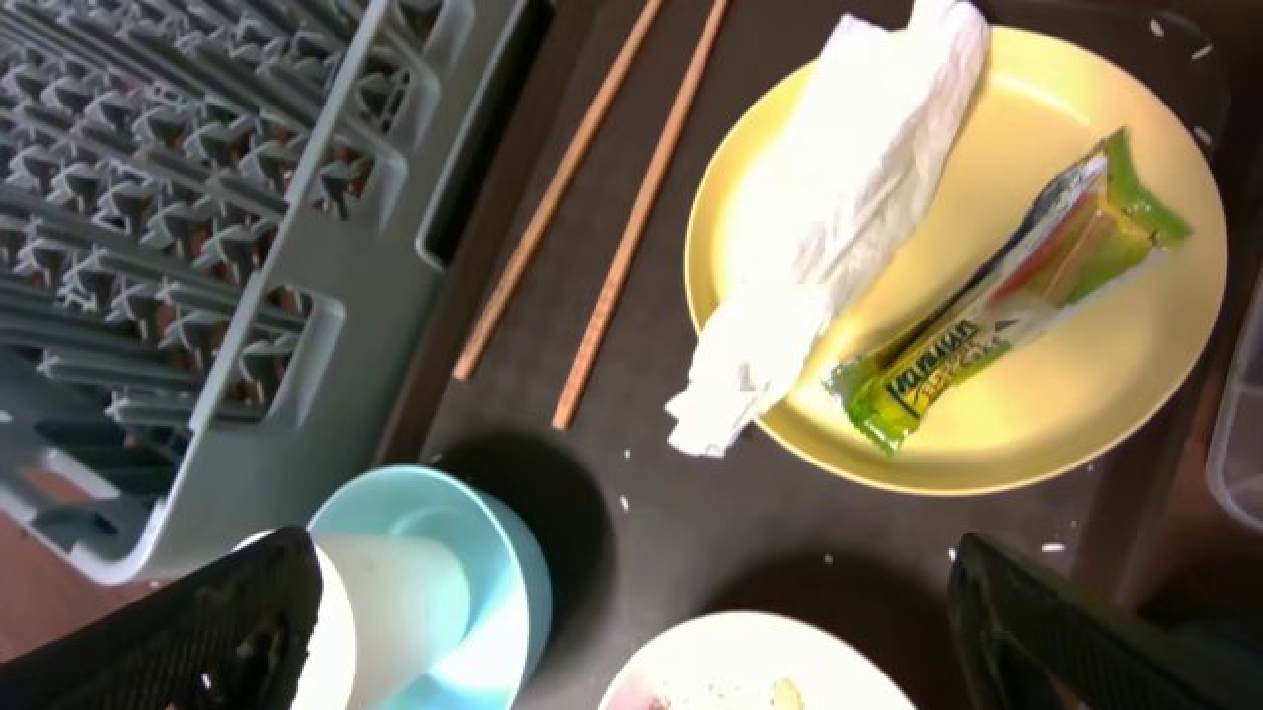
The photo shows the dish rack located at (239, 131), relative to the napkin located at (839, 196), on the left.
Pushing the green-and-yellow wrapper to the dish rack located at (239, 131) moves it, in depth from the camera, farther
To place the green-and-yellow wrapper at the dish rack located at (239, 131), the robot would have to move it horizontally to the left in the image.
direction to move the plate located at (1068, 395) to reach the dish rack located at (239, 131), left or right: left
